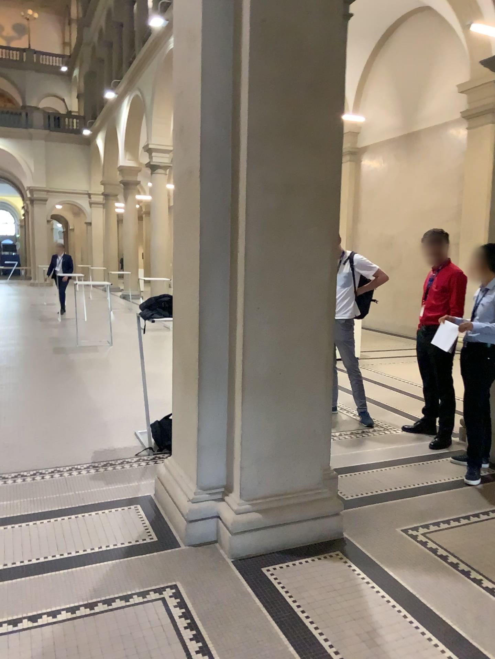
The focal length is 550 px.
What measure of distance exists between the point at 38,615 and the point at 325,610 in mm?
1270

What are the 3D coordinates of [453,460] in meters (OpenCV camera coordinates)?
(1.63, 1.09, 4.31)

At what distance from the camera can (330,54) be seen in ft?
9.96

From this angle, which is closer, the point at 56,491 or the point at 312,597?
the point at 312,597

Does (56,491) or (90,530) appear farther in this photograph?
(56,491)

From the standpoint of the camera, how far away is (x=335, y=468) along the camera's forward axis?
13.6 ft

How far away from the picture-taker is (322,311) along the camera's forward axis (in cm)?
320

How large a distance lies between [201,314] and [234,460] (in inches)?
33.3

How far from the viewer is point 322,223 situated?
3.15 m

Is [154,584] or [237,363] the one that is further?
[237,363]

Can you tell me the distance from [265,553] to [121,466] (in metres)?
1.58

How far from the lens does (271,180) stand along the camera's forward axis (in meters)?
2.86

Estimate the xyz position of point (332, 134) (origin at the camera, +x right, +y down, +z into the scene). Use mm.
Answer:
(497, -1090, 3172)

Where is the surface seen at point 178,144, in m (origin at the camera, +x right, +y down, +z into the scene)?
(-0.40, -1.05, 3.22)

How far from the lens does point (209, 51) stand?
116 inches

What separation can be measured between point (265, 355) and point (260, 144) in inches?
43.5

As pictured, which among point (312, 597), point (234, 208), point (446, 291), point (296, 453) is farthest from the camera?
point (446, 291)

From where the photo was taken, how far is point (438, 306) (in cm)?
469

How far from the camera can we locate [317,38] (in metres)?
2.90

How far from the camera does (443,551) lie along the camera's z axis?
299 centimetres

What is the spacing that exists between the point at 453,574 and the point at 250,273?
1.85 m

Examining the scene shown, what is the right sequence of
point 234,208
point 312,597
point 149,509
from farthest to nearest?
point 149,509 > point 234,208 > point 312,597

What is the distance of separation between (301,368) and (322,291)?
1.57 ft
